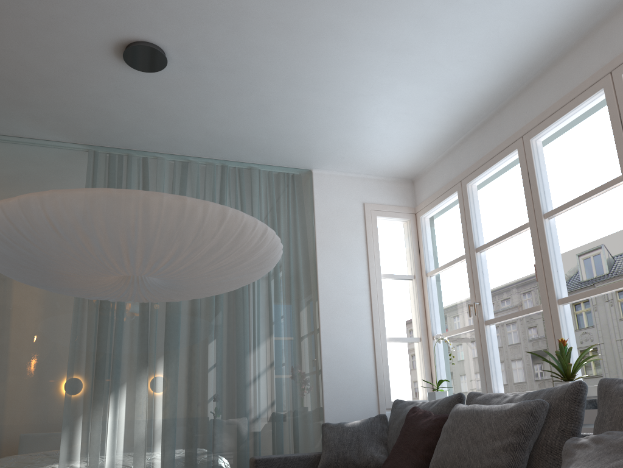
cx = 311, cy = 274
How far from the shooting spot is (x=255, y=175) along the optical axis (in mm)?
4327

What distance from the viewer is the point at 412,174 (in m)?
4.68

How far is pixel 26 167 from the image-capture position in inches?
148

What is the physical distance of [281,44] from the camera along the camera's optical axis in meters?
2.99

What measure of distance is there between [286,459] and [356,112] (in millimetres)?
2356

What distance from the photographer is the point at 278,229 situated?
4.27 meters

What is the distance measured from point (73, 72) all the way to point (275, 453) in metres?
2.77

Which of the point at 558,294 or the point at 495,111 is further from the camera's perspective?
the point at 558,294

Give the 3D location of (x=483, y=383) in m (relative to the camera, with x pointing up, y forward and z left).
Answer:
(-0.75, 3.73, -1.19)

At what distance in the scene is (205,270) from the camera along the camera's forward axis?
2489 mm

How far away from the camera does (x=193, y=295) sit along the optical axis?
292 cm

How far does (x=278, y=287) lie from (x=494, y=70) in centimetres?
210

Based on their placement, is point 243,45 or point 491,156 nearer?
point 243,45

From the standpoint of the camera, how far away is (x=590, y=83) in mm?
2958

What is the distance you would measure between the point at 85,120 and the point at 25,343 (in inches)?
60.1

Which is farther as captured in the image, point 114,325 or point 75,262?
point 114,325

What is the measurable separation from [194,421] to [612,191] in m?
26.1

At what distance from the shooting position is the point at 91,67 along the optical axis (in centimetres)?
311

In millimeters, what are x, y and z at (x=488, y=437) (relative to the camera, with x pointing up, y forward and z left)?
(-720, 2377, -781)

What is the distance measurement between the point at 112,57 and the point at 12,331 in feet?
6.02

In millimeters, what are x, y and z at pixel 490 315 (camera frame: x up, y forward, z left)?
(-2797, 36919, -12253)

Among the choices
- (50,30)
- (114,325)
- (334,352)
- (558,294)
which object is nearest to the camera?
(50,30)

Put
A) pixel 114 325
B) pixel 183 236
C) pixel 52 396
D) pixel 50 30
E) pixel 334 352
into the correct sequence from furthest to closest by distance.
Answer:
pixel 334 352
pixel 114 325
pixel 52 396
pixel 50 30
pixel 183 236
